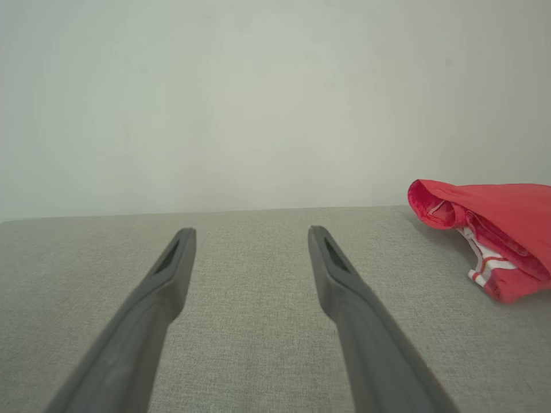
Let me check the distance from the spot at (403, 81) to the garment near (531, 235).
39.9 centimetres
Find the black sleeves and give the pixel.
No black sleeves in view, so I can't say.
Need depth of the spot at (254, 276) from the camera.
29.3 centimetres
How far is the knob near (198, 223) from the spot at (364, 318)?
This photo doesn't show any knob.
Determine the distance from the spot at (209, 353) to the spot at (368, 108).
52.7 centimetres
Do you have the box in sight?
no
